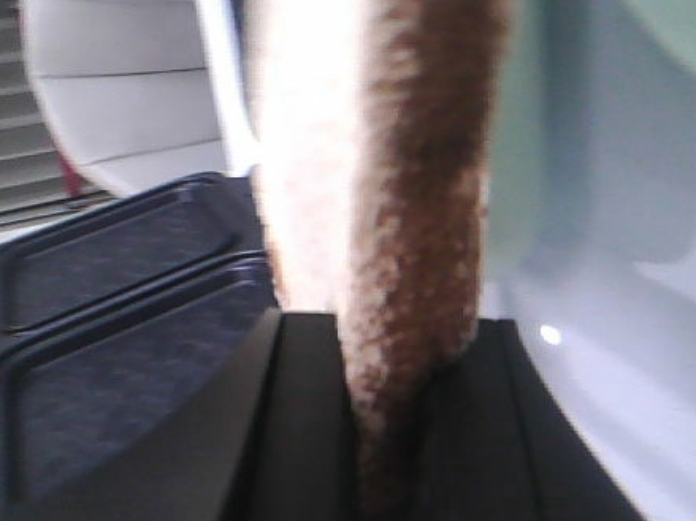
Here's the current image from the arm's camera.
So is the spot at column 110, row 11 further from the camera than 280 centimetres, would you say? Nope.
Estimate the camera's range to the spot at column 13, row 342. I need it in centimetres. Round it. 33 centimetres.
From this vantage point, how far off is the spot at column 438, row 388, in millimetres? 94 millimetres.
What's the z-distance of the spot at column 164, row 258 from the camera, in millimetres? 373 millimetres.
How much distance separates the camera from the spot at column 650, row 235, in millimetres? 246 millimetres.
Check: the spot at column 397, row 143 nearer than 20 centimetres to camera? Yep.
